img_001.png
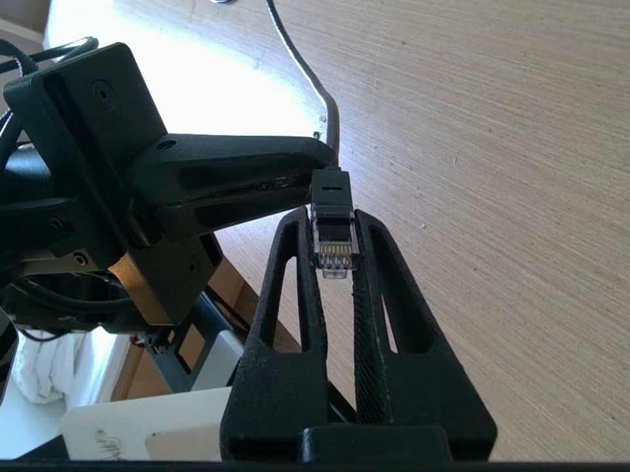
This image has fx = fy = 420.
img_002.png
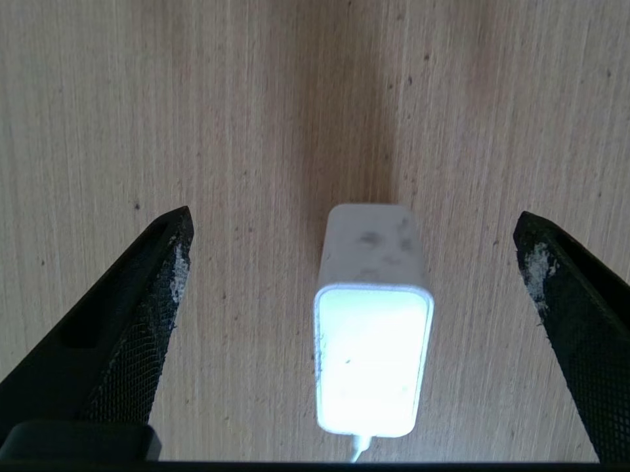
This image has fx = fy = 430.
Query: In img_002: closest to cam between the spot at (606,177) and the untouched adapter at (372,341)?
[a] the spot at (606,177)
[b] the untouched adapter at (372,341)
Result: b
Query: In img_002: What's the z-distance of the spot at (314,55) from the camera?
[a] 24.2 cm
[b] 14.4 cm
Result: b
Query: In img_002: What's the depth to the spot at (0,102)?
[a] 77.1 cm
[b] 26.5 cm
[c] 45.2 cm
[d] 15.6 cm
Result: d
